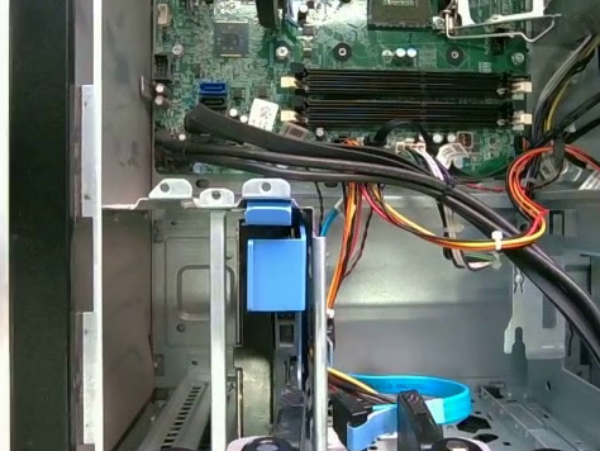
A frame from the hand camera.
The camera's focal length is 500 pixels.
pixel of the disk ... <275, 271>
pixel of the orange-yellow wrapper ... not in frame
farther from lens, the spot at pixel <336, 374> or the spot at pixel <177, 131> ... spot at pixel <177, 131>
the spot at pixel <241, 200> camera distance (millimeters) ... 184
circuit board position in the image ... <403, 24>
